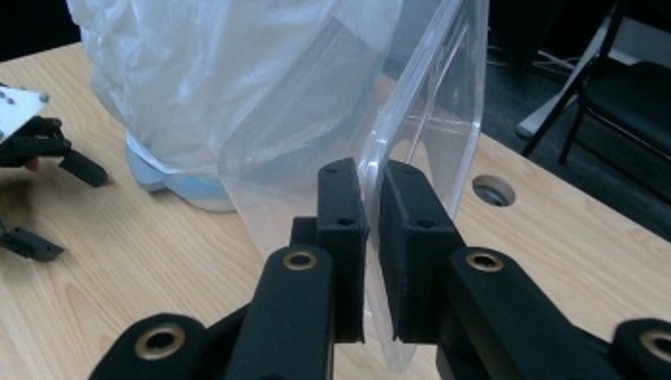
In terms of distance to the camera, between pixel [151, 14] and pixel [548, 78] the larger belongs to pixel [548, 78].
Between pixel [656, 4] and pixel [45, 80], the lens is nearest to pixel [45, 80].
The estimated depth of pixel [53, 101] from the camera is 49 cm.
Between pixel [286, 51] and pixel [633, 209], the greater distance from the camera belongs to pixel [633, 209].
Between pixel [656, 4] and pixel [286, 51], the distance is 97 cm.
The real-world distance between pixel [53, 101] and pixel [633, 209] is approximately 160 cm.
